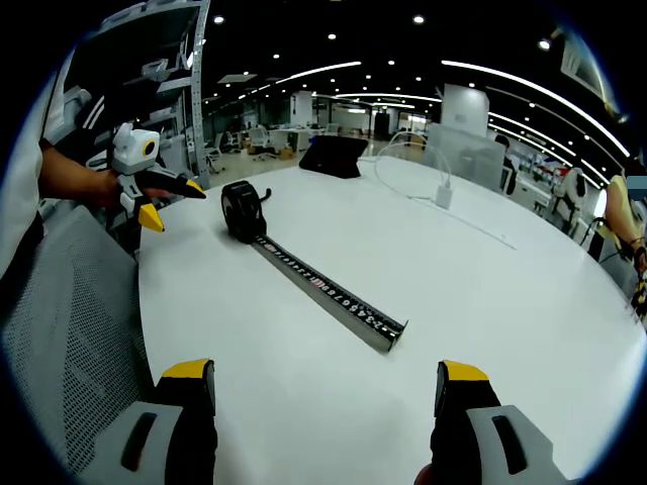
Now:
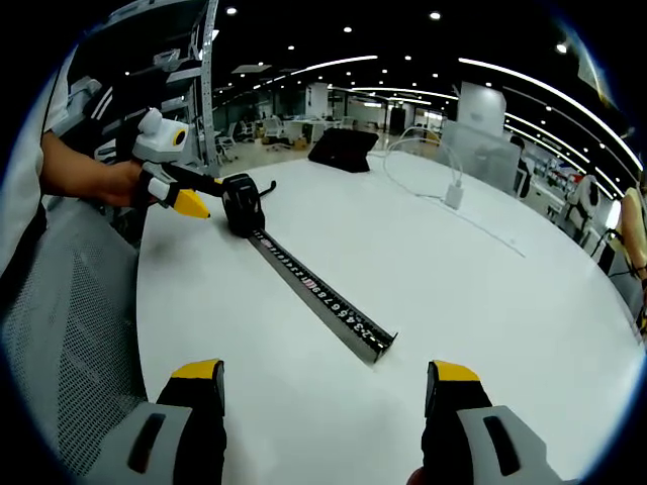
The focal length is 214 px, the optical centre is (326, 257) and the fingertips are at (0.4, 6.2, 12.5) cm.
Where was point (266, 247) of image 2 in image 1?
[270, 251]
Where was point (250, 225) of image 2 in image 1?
[252, 231]
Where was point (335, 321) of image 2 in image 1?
[346, 316]
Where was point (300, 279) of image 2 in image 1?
[308, 279]
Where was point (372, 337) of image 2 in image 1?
[384, 327]
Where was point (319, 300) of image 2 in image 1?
[330, 297]
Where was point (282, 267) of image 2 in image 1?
[288, 269]
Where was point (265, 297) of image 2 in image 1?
[269, 298]
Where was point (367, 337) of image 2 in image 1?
[379, 328]
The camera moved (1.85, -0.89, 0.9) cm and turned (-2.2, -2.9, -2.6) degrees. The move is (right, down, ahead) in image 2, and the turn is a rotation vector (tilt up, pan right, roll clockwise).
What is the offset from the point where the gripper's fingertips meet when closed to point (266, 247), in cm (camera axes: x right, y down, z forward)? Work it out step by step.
Same point in image 1: (270, 251)
Lens distortion: small
Without the rotation = (270, 251) rotated by (2.2, 2.9, 2.6) degrees = (282, 241)
Parallax in x = 282 - 266 = 16 px
Pixels from centre = 282 - 326 = -44 px
Depth = (focal length * move right - pixels from centre * move ahead) / parallax = (214 * 1.85 - (-44) * 0.9) / 16 = (395.9 - (-39.6)) / 16 = 435.5 / 16 = 27.2 cm
Right of the camera ~ -7.8 cm
Down from the camera ~ -1.3 cm
Offset = (right, down, depth) - fingertips = (-7.8, -1.3, 27.2) - (0.4, 6.2, 12.5) = (-8.2, -7.5, 14.7) cm
Between the fingers? no
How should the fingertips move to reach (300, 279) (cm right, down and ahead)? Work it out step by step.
Same point in image 1: (308, 279)
Lens distortion: small
Without the rotation = (308, 279) rotated by (2.2, 2.9, 2.6) degrees = (318, 270)
Parallax in x = 318 - 300 = 18 px
Pixels from centre = 318 - 326 = -8 px
Depth = (focal length * move right - pixels from centre * move ahead) / parallax = (214 * 1.85 - (-8) * 0.9) / 18 = (395.9 - (-7.2)) / 18 = 403.1 / 18 = 22.4 cm
Right of the camera = (x - centre x) * depth / focal length = (300 - 326) * 22.4 / 214 = -2.7 cm
Down from the camera = (y - centre y) * depth / focal length = (279 - 257) * 22.4 / 214 = 2.3 cm
Offset = (right, down, depth) - fingertips = (-2.7, 2.3, 22.4) - (0.4, 6.2, 12.5) = (-3.1, -3.9, 9.9) cm
Between the fingers? no
